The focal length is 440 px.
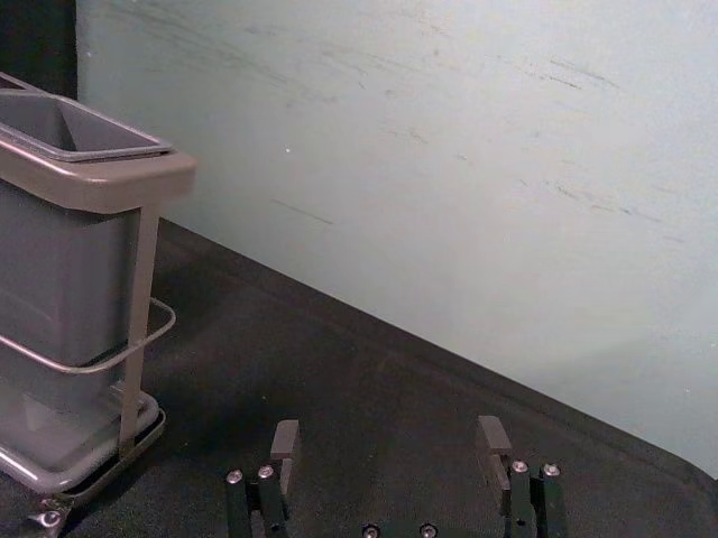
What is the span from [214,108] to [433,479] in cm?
66.6

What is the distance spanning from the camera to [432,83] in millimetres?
616

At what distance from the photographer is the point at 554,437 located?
1.179 ft

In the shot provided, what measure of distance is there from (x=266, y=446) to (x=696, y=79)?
2.044 feet

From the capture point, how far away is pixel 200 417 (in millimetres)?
272

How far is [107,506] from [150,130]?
2.373 ft

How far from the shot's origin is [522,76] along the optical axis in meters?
0.579

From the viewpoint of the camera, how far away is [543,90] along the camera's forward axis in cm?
57.6

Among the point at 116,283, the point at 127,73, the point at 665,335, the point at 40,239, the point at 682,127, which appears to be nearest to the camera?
the point at 40,239

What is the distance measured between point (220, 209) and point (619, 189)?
63.4cm

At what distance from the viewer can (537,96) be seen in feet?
1.906

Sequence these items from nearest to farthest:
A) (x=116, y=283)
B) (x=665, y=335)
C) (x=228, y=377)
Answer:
(x=116, y=283) < (x=228, y=377) < (x=665, y=335)

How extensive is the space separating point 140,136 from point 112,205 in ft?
0.170

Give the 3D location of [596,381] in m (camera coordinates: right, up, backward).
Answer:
(0.375, -0.176, -0.691)

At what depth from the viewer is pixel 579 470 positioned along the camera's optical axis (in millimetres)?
335

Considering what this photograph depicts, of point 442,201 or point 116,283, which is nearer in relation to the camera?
point 116,283

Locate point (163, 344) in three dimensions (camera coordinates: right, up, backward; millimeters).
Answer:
(-140, -54, -316)

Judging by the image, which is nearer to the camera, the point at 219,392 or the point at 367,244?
the point at 219,392

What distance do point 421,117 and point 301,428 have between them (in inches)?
19.39

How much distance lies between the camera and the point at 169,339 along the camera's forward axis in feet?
1.057

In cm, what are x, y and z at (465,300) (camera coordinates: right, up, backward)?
(17.2, -5.0, -71.3)

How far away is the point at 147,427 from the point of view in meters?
0.241
